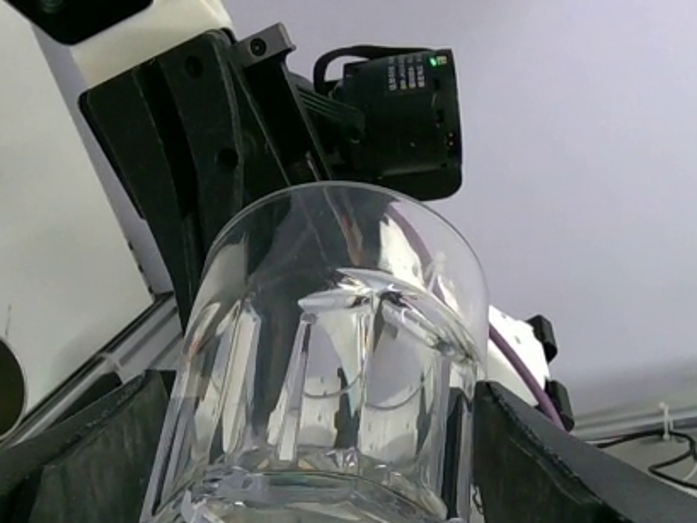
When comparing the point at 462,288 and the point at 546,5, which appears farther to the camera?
the point at 546,5

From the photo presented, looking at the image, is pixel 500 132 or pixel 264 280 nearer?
pixel 264 280

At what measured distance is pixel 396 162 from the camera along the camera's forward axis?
0.324 meters

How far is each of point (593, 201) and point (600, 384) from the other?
234mm

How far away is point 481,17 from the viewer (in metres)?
0.695

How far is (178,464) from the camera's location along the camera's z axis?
0.378 feet

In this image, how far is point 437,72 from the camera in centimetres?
31.9

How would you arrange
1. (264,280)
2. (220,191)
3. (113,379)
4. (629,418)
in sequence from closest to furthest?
(264,280), (220,191), (113,379), (629,418)

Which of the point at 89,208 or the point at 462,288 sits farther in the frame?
the point at 89,208

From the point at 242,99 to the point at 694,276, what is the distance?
0.684m

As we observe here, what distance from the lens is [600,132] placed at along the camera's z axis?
2.358ft

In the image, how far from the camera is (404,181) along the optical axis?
1.113 feet

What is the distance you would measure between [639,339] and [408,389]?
75.2cm

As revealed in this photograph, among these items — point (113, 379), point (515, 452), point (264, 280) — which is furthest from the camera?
point (113, 379)

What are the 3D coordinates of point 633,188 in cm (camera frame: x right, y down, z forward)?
(31.1, -7.9, 73.4)

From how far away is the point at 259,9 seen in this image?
0.722 metres

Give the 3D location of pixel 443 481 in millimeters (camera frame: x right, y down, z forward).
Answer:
(17, 40, 117)

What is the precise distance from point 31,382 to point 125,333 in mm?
156

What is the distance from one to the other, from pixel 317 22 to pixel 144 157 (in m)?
0.535

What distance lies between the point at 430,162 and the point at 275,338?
217 mm

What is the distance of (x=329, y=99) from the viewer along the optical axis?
321mm

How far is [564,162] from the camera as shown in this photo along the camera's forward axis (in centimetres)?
73.4

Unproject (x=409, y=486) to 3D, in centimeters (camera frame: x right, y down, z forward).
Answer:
(1.0, 3.8, 11.1)
